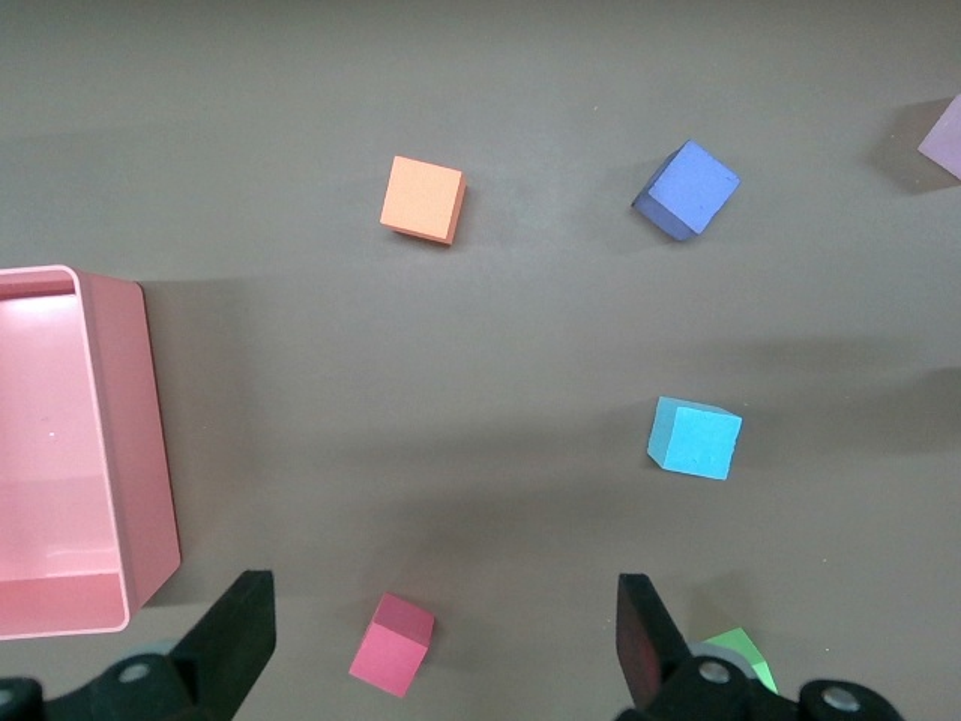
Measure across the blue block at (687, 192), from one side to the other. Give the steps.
Actual size ~ 6.1 cm
Edge pixels: (659, 170), (714, 214)
Size in pixels = sqrt((714 - 659)**2 + (214 - 170)**2) = 70 px
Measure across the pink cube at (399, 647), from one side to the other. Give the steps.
Actual size ~ 5.9 cm
Edge pixels: (365, 632), (423, 659)
Size in pixels = sqrt((423 - 365)**2 + (659 - 632)**2) = 64 px
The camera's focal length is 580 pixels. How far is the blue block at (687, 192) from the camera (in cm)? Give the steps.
Distance from the camera = focal length * actual size / size in pixels = 580 * 6.1 / 70 = 50.5 cm
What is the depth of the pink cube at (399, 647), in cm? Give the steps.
Distance from the camera = focal length * actual size / size in pixels = 580 * 5.9 / 64 = 53.5 cm
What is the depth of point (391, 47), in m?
0.546
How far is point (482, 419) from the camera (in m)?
0.583
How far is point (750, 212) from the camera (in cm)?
55.6
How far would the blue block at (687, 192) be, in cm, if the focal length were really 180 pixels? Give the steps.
Distance from the camera = focal length * actual size / size in pixels = 180 * 6.1 / 70 = 15.7 cm
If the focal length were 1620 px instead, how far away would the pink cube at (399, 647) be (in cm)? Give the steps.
Distance from the camera = focal length * actual size / size in pixels = 1620 * 5.9 / 64 = 149.3 cm
